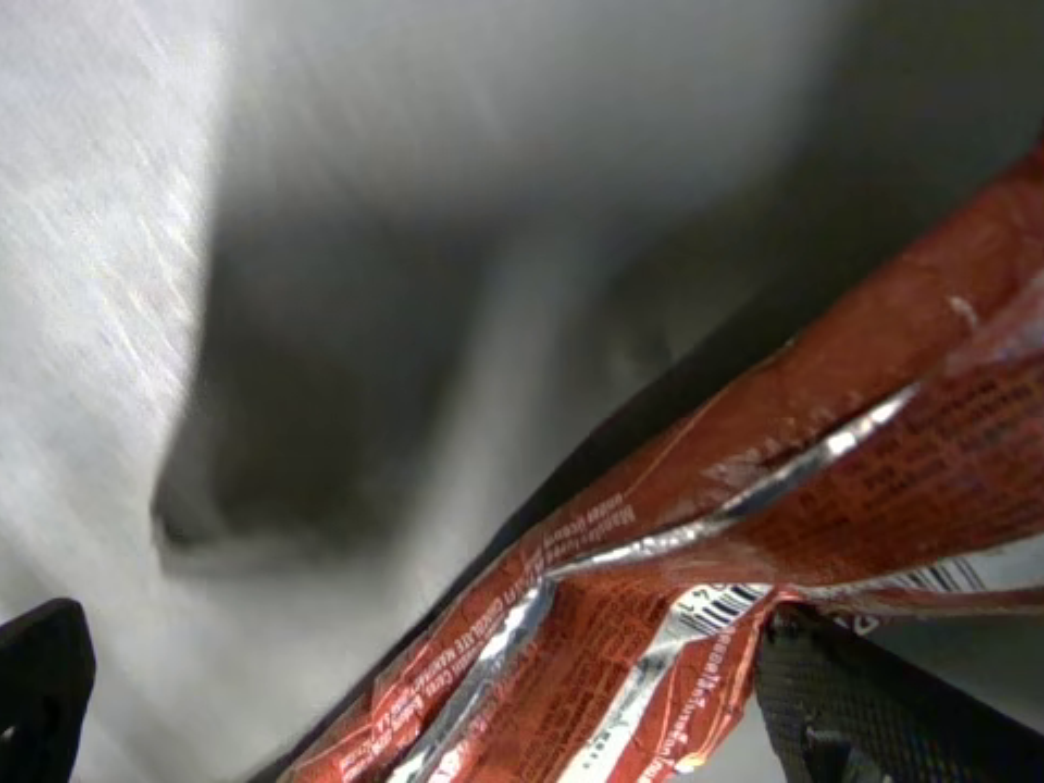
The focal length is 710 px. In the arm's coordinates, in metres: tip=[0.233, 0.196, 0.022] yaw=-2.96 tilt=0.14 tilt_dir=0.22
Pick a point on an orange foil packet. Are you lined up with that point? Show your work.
Orange foil packet: pixel (881, 481)
Spot straight below the gripper: (425, 591)
Offset right in the picture ≈ 0.049 m
Offset up in the picture ≈ 0.033 m
Picture right, in the arm's axes = (cos(yaw), sin(yaw)) = (cos(-2.96), sin(-2.96)) = (-0.984, -0.181)
Picture up, in the arm's axes = (-sin(yaw), cos(yaw)) = (0.181, -0.984)
Move = offset right × picture right + offset up × picture up = 0.049 × (-0.984, -0.181) + 0.033 × (0.181, -0.984) = (-0.042, -0.041) m
Goal = tip + move = (0.233, 0.196) + (-0.042, -0.041) = (0.191, 0.155) m
Length of the move = √((-0.042)² + (-0.041)²) = 0.059 m
Lined up (within 0.02 m)? 0.059 ≥ 0.02, so no
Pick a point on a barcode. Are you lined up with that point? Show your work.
Barcode: pixel (712, 605)
Spot straight below the gripper: (425, 591)
Offset right in the picture ≈ 0.038 m
Offset up in the picture ≈ 0.007 m
Picture right, in the arm's axes = (cos(yaw), sin(yaw)) = (cos(-2.96), sin(-2.96)) = (-0.984, -0.181)
Picture up, in the arm's axes = (-sin(yaw), cos(yaw)) = (0.181, -0.984)
Move = offset right × picture right + offset up × picture up = 0.038 × (-0.984, -0.181) + 0.007 × (0.181, -0.984) = (-0.036, -0.014) m
Goal = tip + move = (0.233, 0.196) + (-0.036, -0.014) = (0.197, 0.182) m
Length of the move = √((-0.036)² + (-0.014)²) = 0.039 m
Lined up (within 0.02 m)? 0.039 ≥ 0.02, so no
